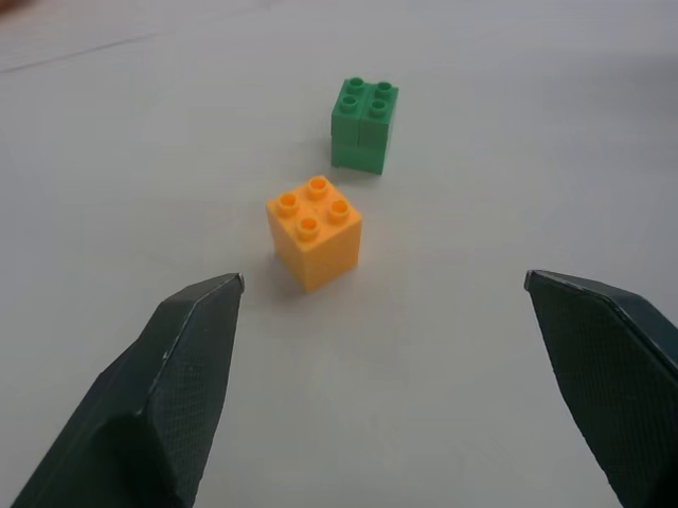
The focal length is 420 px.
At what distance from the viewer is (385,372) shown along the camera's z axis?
16.1 cm

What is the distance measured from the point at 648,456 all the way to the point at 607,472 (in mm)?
11

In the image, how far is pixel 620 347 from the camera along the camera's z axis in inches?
2.70

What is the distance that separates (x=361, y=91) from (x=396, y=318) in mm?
118

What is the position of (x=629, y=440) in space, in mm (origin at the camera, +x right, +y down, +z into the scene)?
(47, 30, 66)

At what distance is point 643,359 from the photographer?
0.064 metres

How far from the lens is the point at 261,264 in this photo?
0.190 metres

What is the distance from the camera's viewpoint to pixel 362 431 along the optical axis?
0.476 ft

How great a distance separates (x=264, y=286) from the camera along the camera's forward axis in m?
0.183

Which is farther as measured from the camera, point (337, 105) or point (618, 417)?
point (337, 105)

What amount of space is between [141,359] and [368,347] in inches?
4.53

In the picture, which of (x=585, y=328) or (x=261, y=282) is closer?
(x=585, y=328)

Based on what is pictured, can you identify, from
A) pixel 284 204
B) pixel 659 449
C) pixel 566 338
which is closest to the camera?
pixel 659 449

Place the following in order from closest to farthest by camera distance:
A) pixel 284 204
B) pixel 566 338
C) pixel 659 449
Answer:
pixel 659 449 < pixel 566 338 < pixel 284 204

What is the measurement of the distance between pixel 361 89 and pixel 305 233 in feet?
0.314

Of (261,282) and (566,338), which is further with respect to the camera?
(261,282)

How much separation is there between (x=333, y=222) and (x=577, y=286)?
4.00 inches

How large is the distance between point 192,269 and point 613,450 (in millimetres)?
165

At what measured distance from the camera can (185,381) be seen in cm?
6.6

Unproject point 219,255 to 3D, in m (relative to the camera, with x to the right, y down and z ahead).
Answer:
(-0.054, 0.000, 0.192)

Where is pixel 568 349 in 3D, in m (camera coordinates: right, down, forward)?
(0.046, 0.019, 0.083)

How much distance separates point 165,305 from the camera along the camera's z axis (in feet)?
0.245

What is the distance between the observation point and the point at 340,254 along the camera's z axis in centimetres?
17.8
